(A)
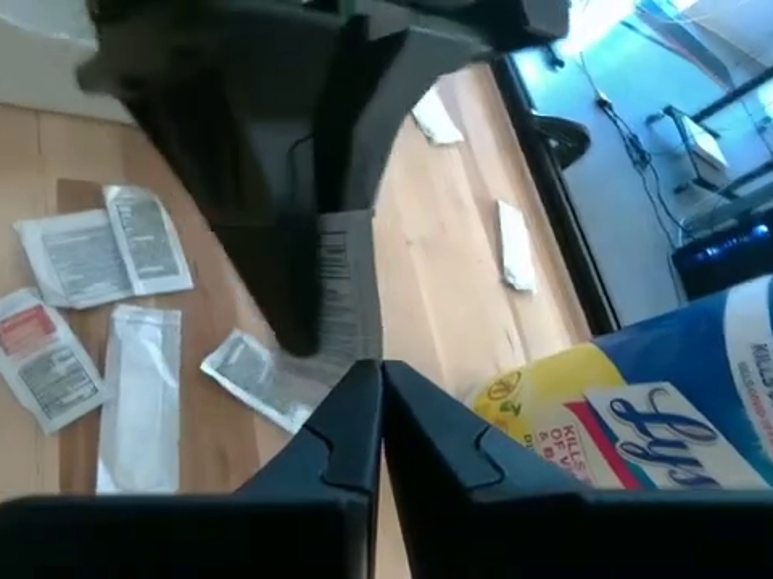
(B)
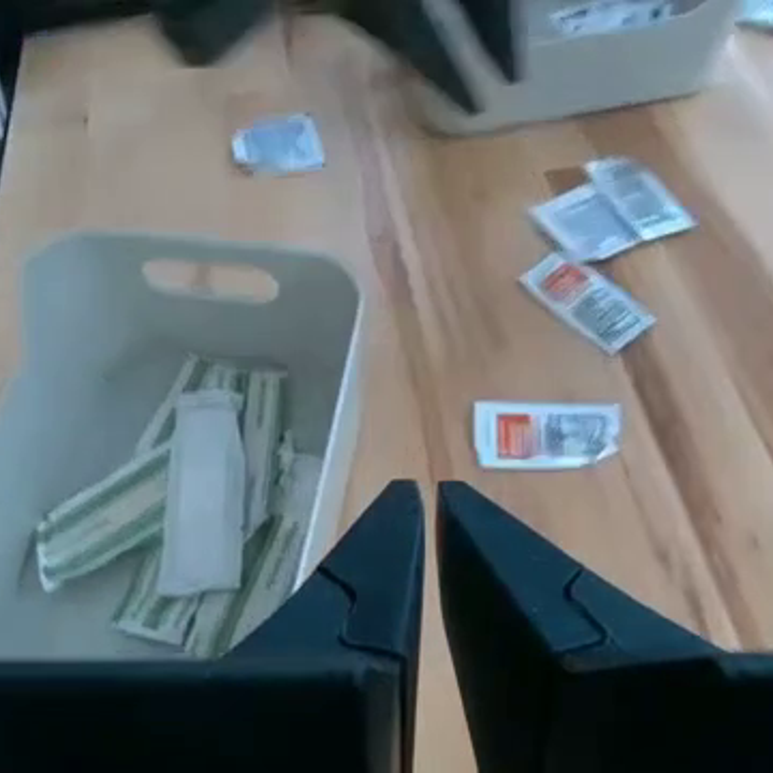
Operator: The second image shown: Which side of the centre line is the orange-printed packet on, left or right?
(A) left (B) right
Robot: B
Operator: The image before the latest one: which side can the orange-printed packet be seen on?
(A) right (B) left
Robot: B
